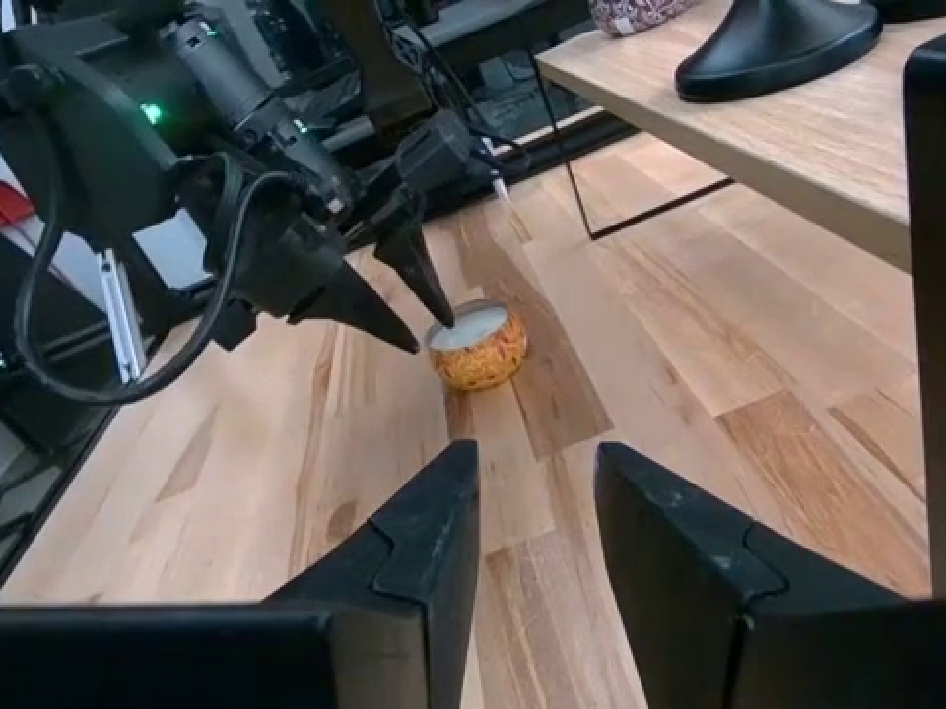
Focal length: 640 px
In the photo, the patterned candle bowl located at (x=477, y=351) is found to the left of the gripper.
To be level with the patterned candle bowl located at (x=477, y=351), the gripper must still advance 26.6 cm.
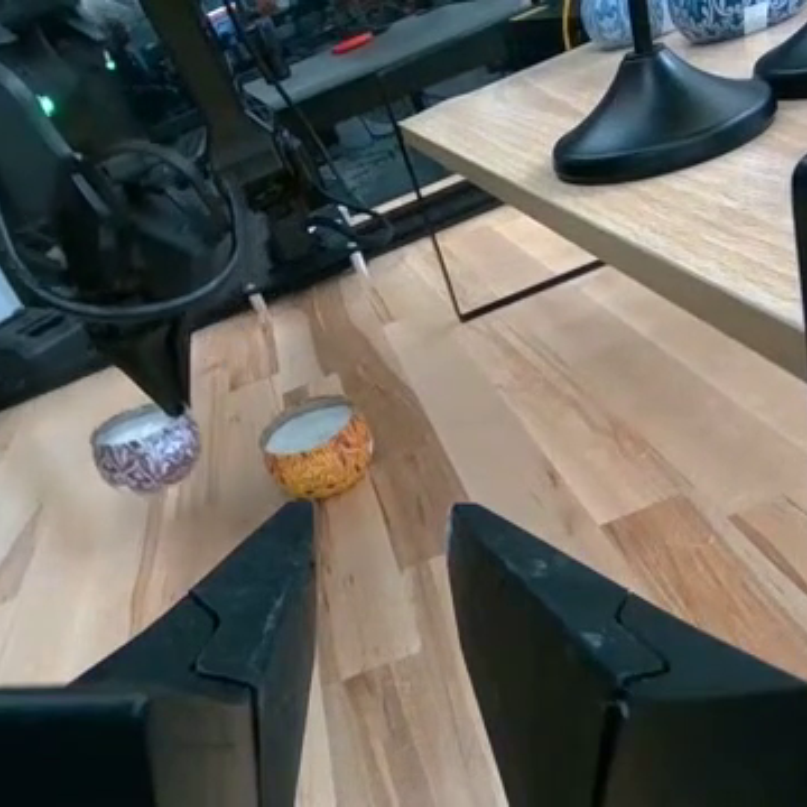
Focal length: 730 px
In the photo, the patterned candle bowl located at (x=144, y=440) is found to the left of the gripper.
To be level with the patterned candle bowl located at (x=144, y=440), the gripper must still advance 29.6 cm.
